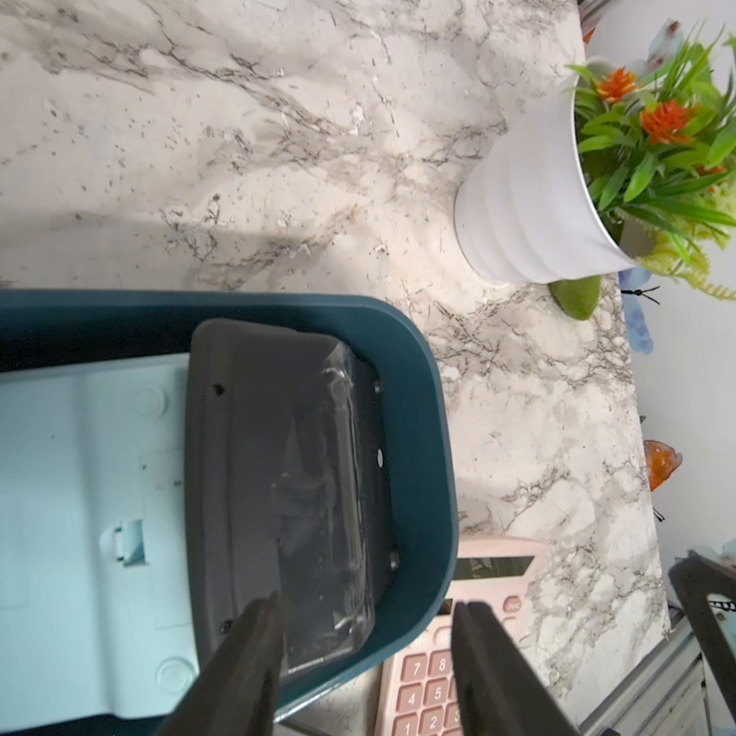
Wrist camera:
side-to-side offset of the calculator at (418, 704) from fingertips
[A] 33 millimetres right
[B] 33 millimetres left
A
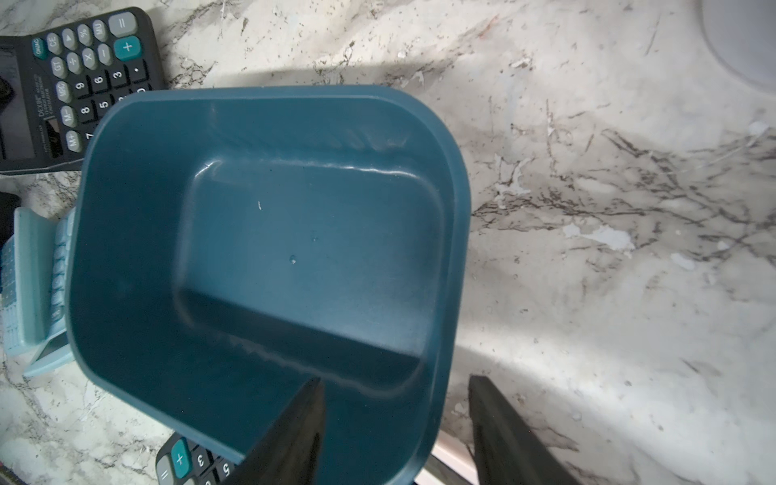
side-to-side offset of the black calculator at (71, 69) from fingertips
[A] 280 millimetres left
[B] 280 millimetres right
A
